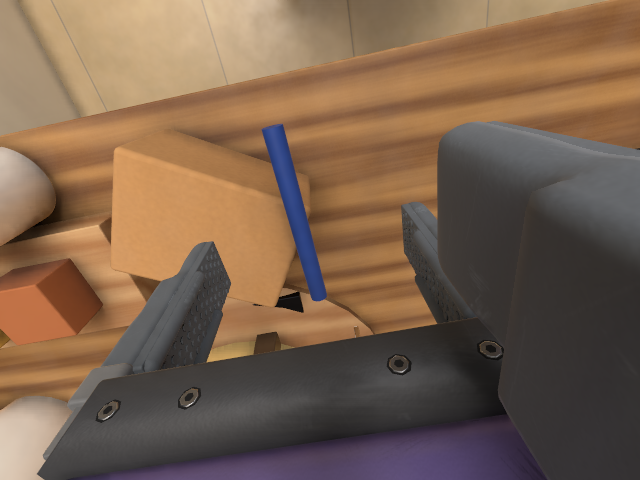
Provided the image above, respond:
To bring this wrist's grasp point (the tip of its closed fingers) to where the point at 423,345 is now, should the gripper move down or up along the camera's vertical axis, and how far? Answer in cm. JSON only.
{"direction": "down", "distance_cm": 1.9}

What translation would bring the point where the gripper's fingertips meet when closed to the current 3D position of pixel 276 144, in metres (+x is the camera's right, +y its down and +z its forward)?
(-0.026, -0.071, 0.056)

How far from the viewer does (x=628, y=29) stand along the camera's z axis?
0.930 ft

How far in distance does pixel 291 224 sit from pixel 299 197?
0.024 meters

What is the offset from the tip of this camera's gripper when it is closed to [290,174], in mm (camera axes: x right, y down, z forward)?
(-18, -53, 69)

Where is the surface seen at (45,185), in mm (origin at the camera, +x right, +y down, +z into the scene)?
(-298, -59, 320)

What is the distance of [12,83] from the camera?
83.8cm

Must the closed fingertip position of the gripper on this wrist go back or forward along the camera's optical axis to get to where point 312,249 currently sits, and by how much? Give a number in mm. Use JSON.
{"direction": "forward", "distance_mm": 103}

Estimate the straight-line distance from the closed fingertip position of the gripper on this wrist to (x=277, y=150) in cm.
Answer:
9.3

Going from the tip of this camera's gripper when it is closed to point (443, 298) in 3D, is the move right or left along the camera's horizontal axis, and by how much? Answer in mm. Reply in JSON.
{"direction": "right", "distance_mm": 49}

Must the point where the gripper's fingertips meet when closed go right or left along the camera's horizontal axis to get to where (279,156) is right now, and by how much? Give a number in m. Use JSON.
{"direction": "left", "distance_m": 0.025}

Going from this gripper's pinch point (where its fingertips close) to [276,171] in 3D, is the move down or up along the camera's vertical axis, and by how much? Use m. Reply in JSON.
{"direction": "up", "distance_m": 0.055}

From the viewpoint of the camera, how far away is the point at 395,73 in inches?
11.54

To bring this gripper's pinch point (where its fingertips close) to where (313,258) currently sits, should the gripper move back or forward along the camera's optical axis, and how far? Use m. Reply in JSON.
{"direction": "forward", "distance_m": 0.106}

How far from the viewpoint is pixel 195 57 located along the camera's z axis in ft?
3.257

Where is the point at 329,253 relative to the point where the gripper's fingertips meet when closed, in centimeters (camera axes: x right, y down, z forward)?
(1.7, 1.5, 23.8)

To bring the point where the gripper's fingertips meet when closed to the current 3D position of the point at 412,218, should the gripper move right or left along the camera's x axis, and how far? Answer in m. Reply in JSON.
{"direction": "right", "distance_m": 0.045}

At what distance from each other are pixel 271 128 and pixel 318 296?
15.4cm

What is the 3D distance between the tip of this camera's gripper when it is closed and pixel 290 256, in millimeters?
124
